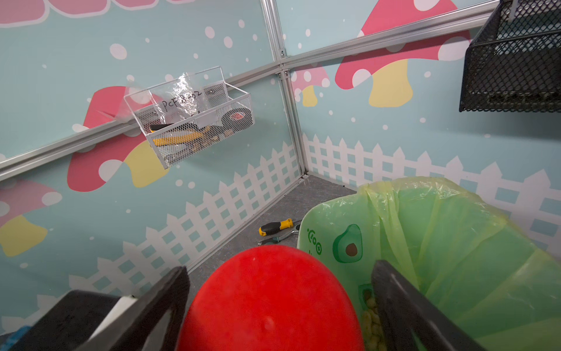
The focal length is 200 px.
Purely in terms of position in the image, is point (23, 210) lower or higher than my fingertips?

Higher.

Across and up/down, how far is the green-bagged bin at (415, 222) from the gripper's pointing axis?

19.6 centimeters to the right and 9.8 centimeters down.

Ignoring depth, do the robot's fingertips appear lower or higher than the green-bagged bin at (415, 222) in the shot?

Lower.

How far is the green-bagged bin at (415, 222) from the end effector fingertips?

26.9 centimeters.

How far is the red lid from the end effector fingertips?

2.1 centimeters.

